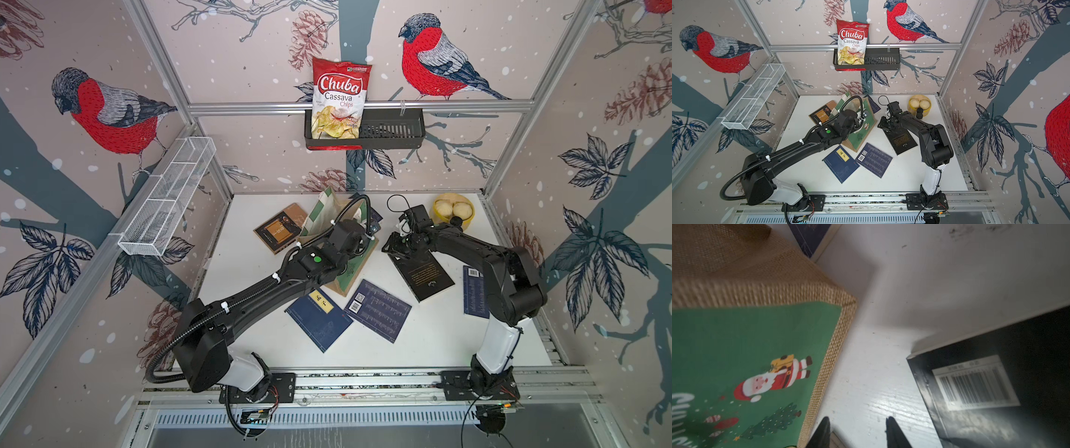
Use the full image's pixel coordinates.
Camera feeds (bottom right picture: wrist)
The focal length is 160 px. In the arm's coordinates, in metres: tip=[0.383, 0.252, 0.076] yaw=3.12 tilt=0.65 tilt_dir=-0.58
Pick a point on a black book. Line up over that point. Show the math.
Black book: pixel (999, 415)
Going straight down, the gripper lands at: (894, 386)
Gap right in the image: about 0.071 m
Gap up in the image: about 0.006 m (measured parallel to the ground, though from here the point appears below the landing spot)
Image right, in the arm's axes = (cos(yaw), sin(yaw)) = (cos(3.12), sin(3.12)) = (-1.000, 0.022)
Image up, in the arm's axes = (-sin(yaw), cos(yaw)) = (-0.022, -1.000)
Move = gap right * image right + gap up * image up = 0.071 * (-1.000, 0.022) + 0.006 * (-0.022, -1.000) = (-0.071, -0.004) m
Target = tip + move = (0.383, 0.252) + (-0.071, -0.004) = (0.312, 0.248) m
Distance to move = sqrt((-0.071)^2 + (-0.004)^2) = 0.071 m
Lined up to begin with (within 0.02 m)? 0.071 >= 0.02, so no
